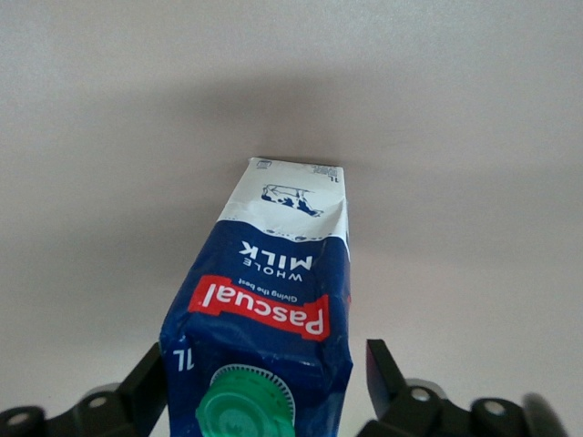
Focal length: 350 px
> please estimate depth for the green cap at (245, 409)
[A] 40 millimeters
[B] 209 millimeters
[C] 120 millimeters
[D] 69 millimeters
[C]
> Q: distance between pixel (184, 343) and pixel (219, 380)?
19 millimeters.
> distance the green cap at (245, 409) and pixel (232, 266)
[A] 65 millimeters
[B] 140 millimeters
[A]
